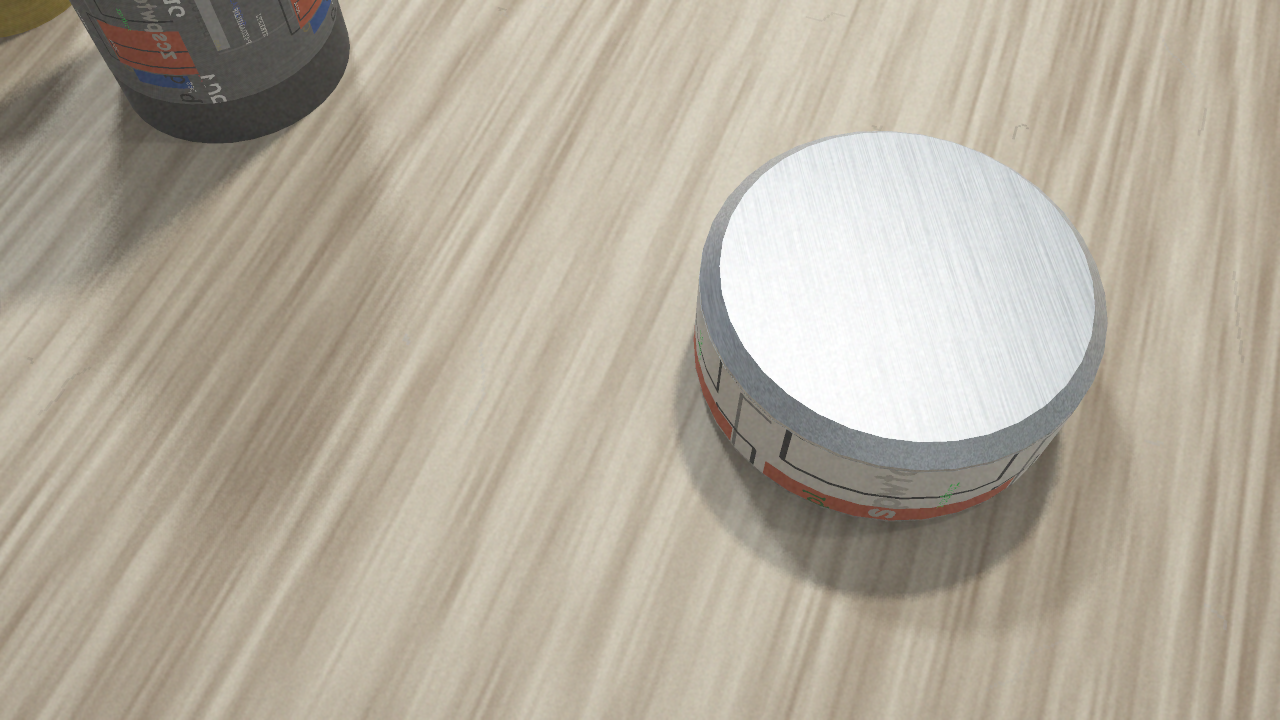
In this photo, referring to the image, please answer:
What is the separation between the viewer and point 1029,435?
8.17 inches

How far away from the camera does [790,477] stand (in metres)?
0.226

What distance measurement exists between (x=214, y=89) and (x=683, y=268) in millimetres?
126

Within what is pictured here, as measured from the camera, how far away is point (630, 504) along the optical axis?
0.235m

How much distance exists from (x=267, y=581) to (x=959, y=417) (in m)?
0.146

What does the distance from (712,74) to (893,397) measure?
128mm

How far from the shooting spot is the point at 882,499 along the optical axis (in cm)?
21.9

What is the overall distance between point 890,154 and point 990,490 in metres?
0.076

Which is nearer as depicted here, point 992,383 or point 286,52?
point 992,383

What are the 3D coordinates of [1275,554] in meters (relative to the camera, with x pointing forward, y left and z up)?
(0.230, -0.136, -0.042)

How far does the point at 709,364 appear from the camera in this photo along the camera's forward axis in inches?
8.99

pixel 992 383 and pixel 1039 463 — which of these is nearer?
pixel 992 383

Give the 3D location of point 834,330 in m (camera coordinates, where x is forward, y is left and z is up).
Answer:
(0.216, -0.039, 0.006)

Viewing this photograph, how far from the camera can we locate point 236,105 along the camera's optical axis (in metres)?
0.275

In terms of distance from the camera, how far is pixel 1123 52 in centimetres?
30.3

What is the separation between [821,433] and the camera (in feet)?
0.681

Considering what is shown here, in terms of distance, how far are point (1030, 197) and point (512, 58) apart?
0.481 feet

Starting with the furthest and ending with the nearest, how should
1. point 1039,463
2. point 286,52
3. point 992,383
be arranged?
point 286,52 > point 1039,463 > point 992,383

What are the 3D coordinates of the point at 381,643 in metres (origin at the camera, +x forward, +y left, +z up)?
(0.220, 0.053, -0.058)

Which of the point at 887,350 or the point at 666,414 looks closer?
the point at 887,350

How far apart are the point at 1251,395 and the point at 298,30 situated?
0.807ft

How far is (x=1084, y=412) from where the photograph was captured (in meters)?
0.246

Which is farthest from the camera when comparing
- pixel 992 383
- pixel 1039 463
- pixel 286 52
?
pixel 286 52
